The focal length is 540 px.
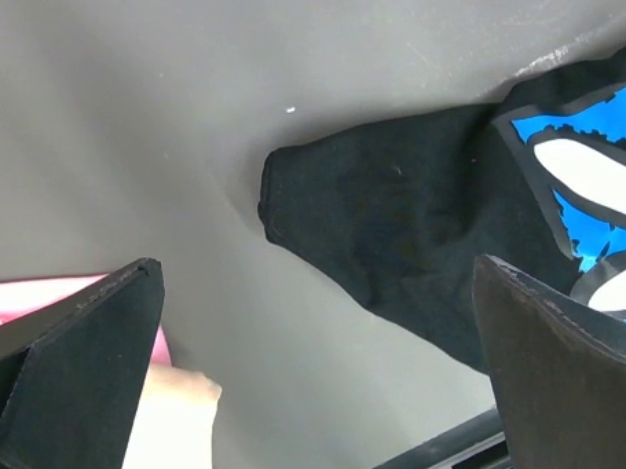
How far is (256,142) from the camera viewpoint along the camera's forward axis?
27.5 cm

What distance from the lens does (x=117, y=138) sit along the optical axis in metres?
0.269

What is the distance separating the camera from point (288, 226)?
0.849 ft

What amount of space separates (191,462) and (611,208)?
0.240 m

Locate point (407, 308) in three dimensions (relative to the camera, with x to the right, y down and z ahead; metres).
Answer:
(0.046, 0.036, 0.263)

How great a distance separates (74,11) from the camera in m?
0.247

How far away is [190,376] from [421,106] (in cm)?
18.4

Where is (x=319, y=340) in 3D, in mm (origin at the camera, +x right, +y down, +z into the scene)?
(4, 62, 319)

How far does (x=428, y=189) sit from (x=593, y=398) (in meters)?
0.170

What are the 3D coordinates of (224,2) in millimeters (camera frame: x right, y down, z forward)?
(-42, -111, 250)

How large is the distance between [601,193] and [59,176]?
10.48 inches

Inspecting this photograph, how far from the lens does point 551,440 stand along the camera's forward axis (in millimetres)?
101

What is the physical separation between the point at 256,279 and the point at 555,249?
0.154 metres

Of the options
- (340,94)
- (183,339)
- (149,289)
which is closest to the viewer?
(149,289)

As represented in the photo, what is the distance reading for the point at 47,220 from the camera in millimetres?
282

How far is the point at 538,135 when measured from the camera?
10.06 inches

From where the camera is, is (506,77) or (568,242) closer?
(568,242)

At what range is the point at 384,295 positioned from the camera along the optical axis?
0.868ft

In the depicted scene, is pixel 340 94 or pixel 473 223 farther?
pixel 340 94

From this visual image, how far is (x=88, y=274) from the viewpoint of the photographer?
11.59 inches

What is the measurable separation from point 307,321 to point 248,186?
87 millimetres

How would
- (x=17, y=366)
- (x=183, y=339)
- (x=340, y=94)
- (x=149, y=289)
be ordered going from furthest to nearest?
(x=183, y=339), (x=340, y=94), (x=149, y=289), (x=17, y=366)

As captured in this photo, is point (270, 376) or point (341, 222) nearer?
point (341, 222)
